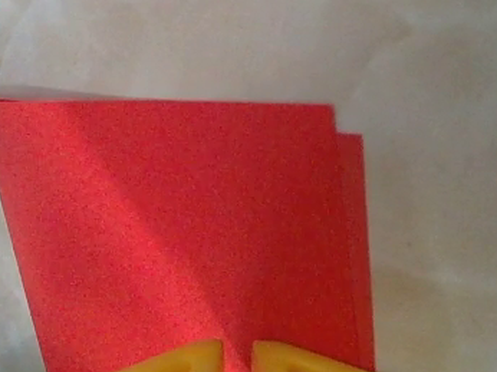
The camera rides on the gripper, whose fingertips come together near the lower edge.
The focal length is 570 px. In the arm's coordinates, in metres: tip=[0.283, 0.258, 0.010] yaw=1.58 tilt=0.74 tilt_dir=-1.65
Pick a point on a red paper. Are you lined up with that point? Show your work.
Red paper: at (171, 224)
Spot straight below the gripper: (254, 362)
Gap right in the image ≈ -0.019 m
Gap up in the image ≈ 0.020 m
Image right, in the arm's axes = (cos(yaw), sin(yaw)) = (cos(1.58), sin(1.58)) = (-0.009, 1.000)
Image up, in the arm's axes = (-sin(yaw), cos(yaw)) = (-1.000, -0.009)
Move = gap right * image right + gap up * image up = -0.019 * (-0.009, 1.000) + 0.020 * (-1.000, -0.009) = (-0.020, -0.019) m
Target = tip + move = (0.283, 0.258) + (-0.020, -0.019) = (0.263, 0.239) m
Length of the move = sqrt((-0.020)^2 + (-0.019)^2) = 0.028 m
Lined up (within 0.02 m)? 0.028 >= 0.02, so no
